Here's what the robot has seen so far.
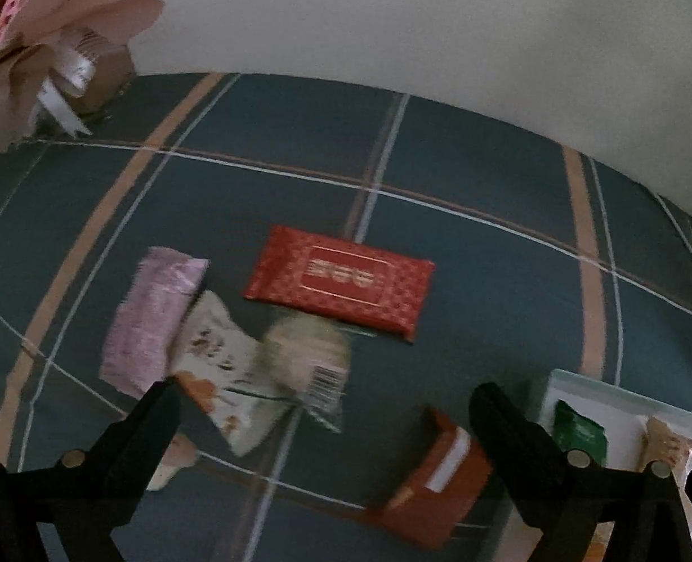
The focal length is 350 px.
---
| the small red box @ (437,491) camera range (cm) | 16.0 |
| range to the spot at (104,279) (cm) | 23.2 |
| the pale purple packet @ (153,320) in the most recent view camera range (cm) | 18.5 |
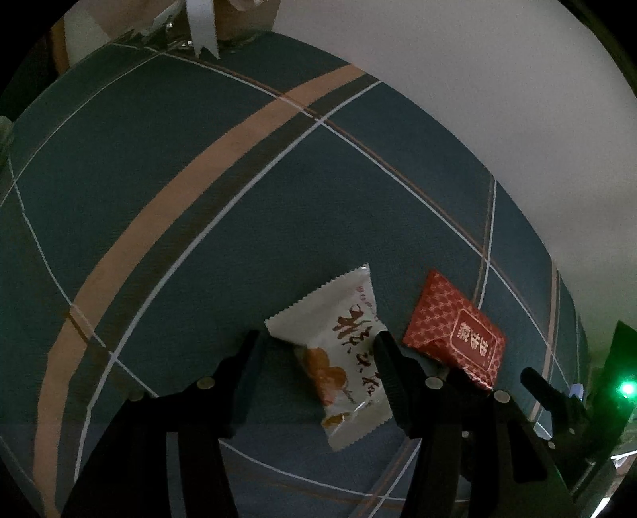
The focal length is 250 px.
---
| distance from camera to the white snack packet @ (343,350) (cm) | 10.7 |
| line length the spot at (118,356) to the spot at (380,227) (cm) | 18.9 |
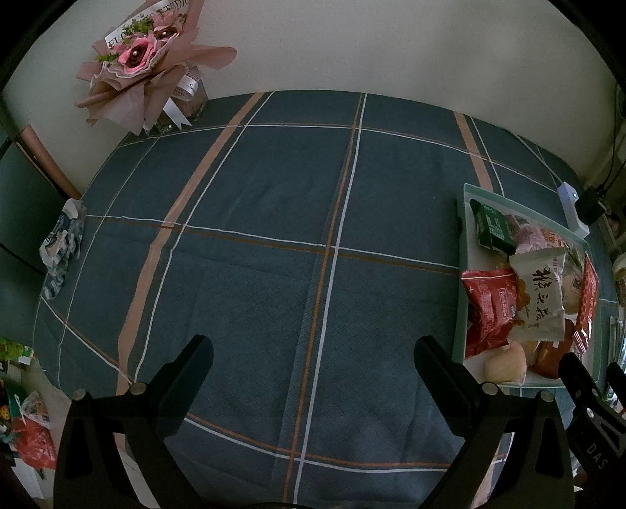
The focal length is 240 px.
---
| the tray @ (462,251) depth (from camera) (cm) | 23.1 |
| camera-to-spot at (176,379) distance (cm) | 7.1 |
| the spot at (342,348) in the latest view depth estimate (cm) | 21.4 |
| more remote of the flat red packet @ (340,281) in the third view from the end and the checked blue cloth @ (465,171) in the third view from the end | checked blue cloth |
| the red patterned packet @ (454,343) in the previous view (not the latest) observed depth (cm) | 15.3 |
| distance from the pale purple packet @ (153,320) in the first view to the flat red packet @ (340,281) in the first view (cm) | 12.3 |
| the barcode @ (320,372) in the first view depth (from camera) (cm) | 18.1 |
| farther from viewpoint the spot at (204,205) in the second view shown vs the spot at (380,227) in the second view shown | spot at (380,227) in the second view shown |
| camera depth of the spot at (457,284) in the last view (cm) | 22.7 |
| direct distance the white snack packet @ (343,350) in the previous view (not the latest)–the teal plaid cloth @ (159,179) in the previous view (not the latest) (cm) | 15.3 |
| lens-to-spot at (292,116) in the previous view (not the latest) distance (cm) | 17.2 |
